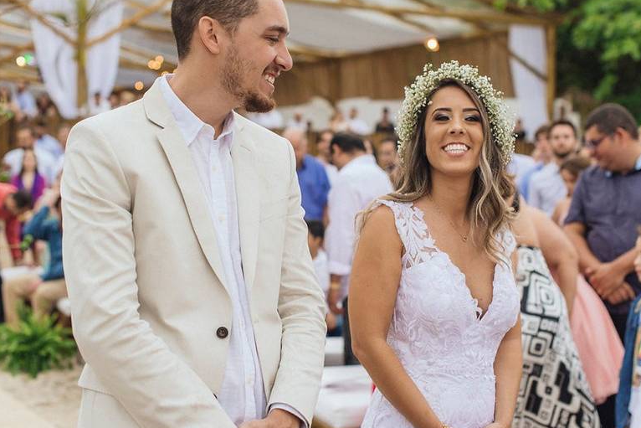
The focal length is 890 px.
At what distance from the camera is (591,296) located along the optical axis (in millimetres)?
4733

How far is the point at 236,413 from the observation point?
2.05 meters

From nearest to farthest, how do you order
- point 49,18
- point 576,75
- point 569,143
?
point 569,143, point 49,18, point 576,75

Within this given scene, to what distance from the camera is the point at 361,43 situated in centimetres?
1958

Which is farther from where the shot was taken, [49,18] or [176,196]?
[49,18]

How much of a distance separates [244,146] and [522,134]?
1195cm

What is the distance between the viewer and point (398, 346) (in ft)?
9.15

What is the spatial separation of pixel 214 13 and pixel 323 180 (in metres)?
6.37

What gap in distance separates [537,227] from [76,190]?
2845 mm

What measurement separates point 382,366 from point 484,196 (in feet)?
2.09

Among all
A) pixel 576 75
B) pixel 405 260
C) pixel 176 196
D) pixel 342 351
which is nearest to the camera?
pixel 176 196

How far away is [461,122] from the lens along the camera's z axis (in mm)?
2846

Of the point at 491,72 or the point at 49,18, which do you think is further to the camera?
the point at 491,72

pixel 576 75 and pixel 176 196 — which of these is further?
pixel 576 75

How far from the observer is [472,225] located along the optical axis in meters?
2.88

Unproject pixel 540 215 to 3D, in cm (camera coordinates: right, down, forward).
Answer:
(106, 1, 433)

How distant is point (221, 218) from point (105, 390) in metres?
0.48

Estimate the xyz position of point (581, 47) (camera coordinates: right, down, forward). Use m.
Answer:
(5.07, -3.24, 17.46)

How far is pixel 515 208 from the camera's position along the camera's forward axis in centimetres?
350

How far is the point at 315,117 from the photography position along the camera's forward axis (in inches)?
908

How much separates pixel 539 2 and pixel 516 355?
598 inches

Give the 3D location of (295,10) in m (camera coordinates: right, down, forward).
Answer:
(-0.45, -3.71, 16.21)

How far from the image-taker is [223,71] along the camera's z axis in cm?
212
